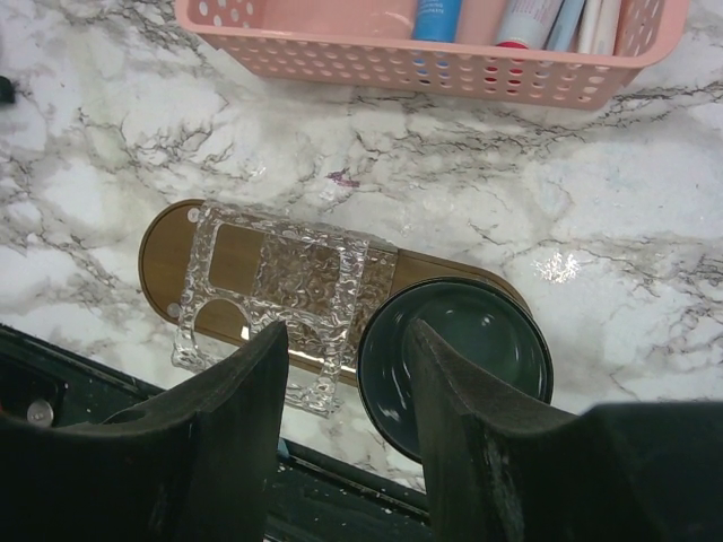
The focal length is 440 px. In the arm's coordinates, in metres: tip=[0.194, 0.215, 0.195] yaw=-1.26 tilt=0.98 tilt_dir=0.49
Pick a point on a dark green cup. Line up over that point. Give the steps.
Dark green cup: at (475, 339)
Spot straight below the gripper: (395, 325)
Offset right in the picture ≈ 0.036 m
Offset up in the picture ≈ -0.012 m
Picture right, in the arm's axes = (cos(yaw), sin(yaw)) = (cos(-1.26), sin(-1.26)) = (0.306, -0.952)
Picture up, in the arm's axes = (-sin(yaw), cos(yaw)) = (0.952, 0.306)
Move = offset right × picture right + offset up × picture up = 0.036 × (0.306, -0.952) + (-0.012) × (0.952, 0.306) = (0.000, -0.038) m
Target = tip + move = (0.194, 0.215) + (0.000, -0.038) = (0.194, 0.177) m
Distance to move = √(0.000² + (-0.038)²) = 0.038 m
Already lined up (within 0.02 m)? 0.038 ≥ 0.02, so no
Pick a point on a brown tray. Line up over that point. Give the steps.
Brown tray: at (164, 254)
Spot straight below the gripper: (395, 325)
Offset right in the picture ≈ -0.201 m
Offset up in the picture ≈ 0.054 m
Picture right, in the arm's axes = (cos(yaw), sin(yaw)) = (cos(-1.26), sin(-1.26)) = (0.306, -0.952)
Picture up, in the arm's axes = (-sin(yaw), cos(yaw)) = (0.952, 0.306)
Move = offset right × picture right + offset up × picture up = -0.201 × (0.306, -0.952) + 0.054 × (0.952, 0.306) = (-0.010, 0.208) m
Target = tip + move = (0.194, 0.215) + (-0.010, 0.208) = (0.184, 0.423) m
Distance to move = √((-0.010)² + 0.208²) = 0.208 m
Already lined up (within 0.02 m)? 0.208 ≥ 0.02, so no
